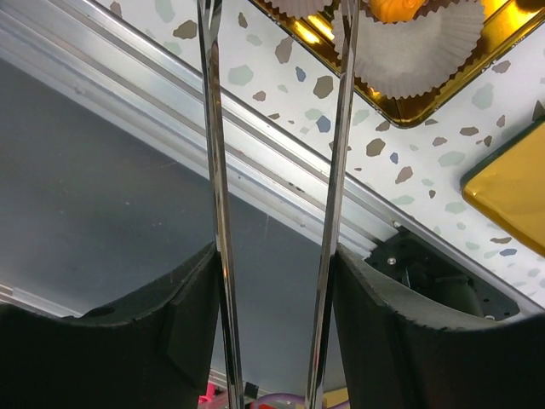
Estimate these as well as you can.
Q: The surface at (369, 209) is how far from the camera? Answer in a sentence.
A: In camera coordinates, the surface at (369, 209) has a depth of 33.6 centimetres.
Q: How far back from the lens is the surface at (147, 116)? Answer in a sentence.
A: Along the camera's viewing axis, the surface at (147, 116) is 29.5 centimetres out.
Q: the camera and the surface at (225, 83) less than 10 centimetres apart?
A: no
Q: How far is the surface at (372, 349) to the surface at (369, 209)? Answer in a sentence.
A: Between the surface at (372, 349) and the surface at (369, 209), the distance is 26.4 centimetres.
